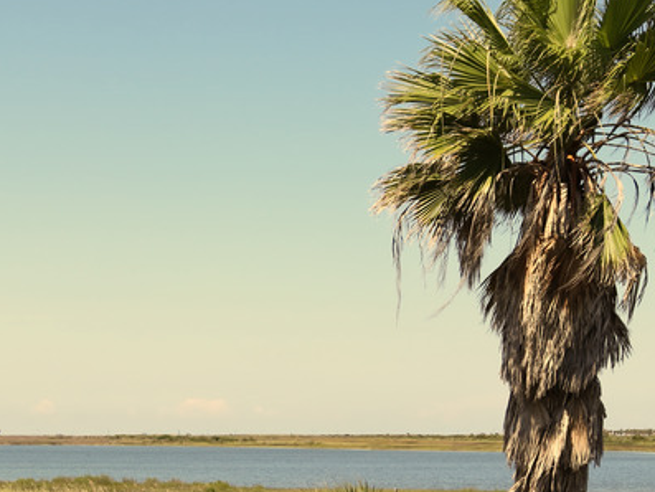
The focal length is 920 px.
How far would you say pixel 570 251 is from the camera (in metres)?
11.6

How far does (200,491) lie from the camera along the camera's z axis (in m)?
55.3

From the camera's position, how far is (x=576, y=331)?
11.4 metres

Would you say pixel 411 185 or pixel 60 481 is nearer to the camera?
pixel 411 185

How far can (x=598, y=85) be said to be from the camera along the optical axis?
1190cm

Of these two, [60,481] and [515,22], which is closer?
[515,22]

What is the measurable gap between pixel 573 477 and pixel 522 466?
62 centimetres

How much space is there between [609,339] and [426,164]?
323cm

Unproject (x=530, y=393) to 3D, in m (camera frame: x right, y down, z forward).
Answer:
(2.52, 1.85, 11.60)

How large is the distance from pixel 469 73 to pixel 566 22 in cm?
134

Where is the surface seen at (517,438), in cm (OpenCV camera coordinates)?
(238, 243, 1169)

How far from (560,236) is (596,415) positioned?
225 centimetres

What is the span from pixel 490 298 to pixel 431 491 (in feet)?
161

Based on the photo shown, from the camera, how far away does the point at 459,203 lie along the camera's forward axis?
12030mm

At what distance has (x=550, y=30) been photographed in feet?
39.7

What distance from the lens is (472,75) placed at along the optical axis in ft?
40.4

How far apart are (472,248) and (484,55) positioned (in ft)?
8.24

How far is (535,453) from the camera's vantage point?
1141 cm

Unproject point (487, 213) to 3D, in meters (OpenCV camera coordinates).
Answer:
(2.04, -0.41, 11.92)

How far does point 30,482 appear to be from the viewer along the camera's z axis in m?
57.4

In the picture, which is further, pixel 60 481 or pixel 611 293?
pixel 60 481
